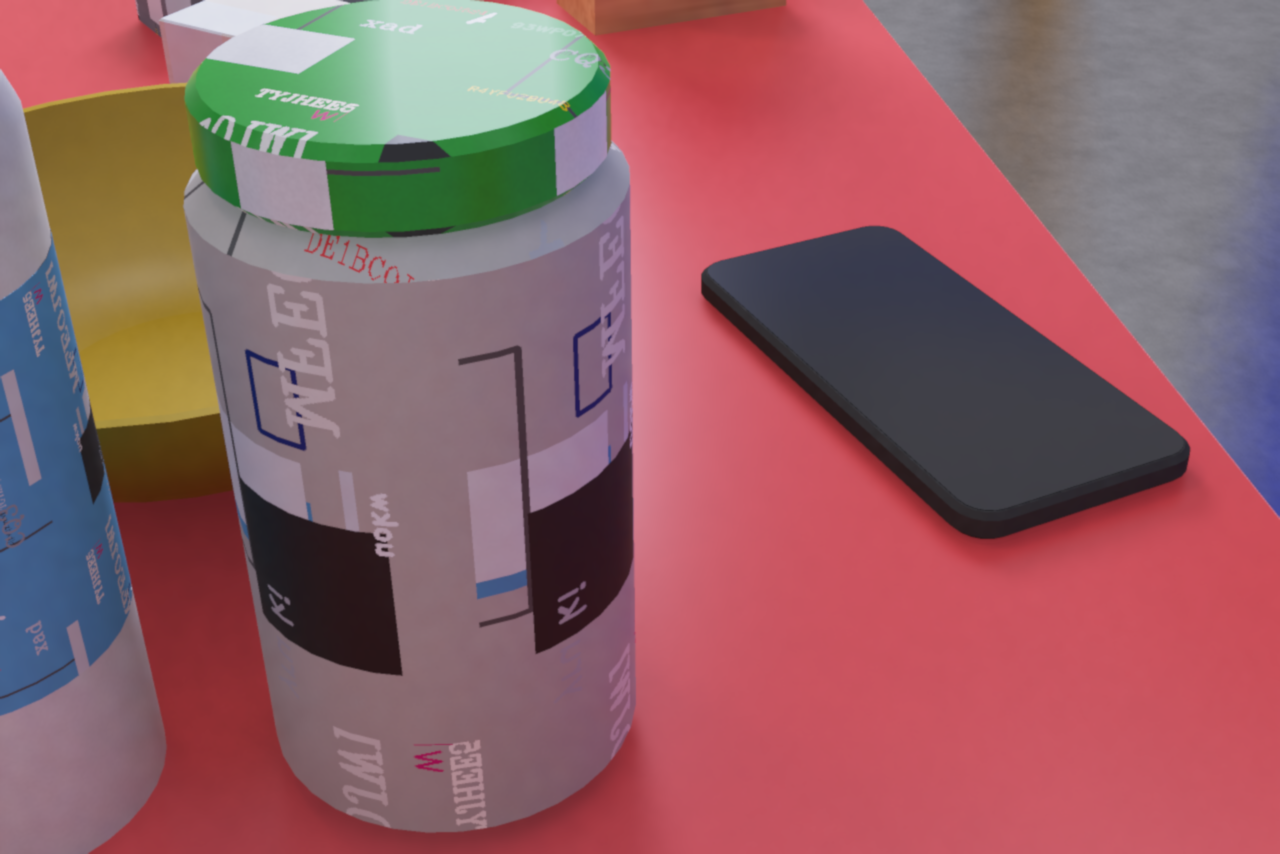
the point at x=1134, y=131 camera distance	104 in
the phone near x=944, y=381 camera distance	17 in
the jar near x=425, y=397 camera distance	10 in
